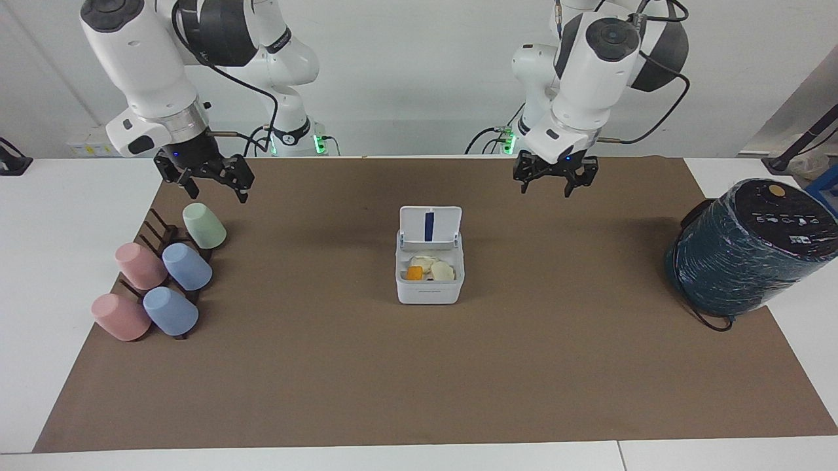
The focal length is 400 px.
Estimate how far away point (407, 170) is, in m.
1.215
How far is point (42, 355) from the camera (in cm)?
86.6
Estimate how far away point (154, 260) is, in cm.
91.5
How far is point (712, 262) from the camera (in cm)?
87.0
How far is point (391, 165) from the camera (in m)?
1.223
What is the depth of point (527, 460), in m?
0.772
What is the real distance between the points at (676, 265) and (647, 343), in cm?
21.1
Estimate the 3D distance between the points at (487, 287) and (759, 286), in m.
0.559
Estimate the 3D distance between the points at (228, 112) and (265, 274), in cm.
116.4
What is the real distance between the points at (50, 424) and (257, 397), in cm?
39.4
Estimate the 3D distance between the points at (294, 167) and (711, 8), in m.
1.672
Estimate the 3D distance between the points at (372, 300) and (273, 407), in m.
0.304
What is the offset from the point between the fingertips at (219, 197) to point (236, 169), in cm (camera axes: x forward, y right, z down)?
-8.3, 6.9, -3.8
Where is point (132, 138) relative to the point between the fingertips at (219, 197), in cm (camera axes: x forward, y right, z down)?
-19.8, -1.9, -6.0
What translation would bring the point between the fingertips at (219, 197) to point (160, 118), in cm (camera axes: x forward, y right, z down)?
-19.8, 1.9, -8.7
